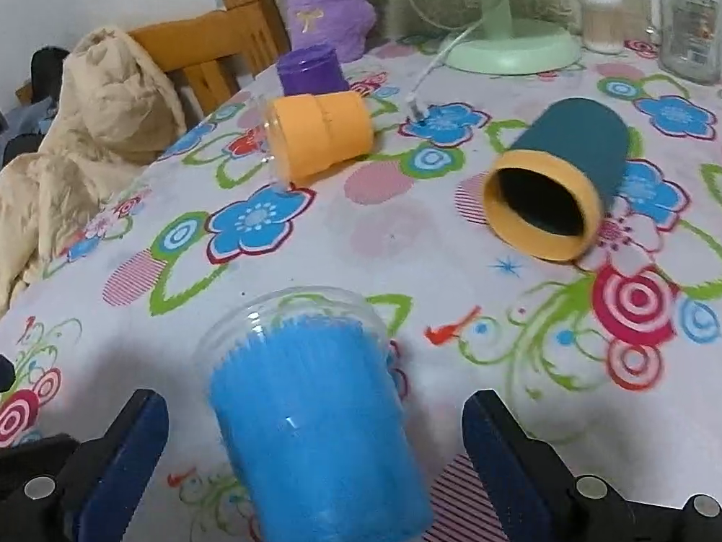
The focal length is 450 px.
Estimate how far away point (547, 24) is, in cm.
42.7
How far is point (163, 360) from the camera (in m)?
0.251
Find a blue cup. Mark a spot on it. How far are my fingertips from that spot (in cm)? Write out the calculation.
Where the fingertips would meet: at (317, 400), depth ~ 12.9 cm
Blue cup: at (325, 449), depth ~ 11.9 cm
Ahead = object depth - fingertip depth = 11.9 - 12.9 = -1.0 cm
Right of the fingertips ~ 0.2 cm
Down from the fingertips ~ 1.2 cm
Distance = sqrt(ahead**2 + right**2 + down**2) = sqrt((-1.0)**2 + 0.2**2 + 1.2**2) = 1.6 cm
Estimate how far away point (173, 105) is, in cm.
82.0
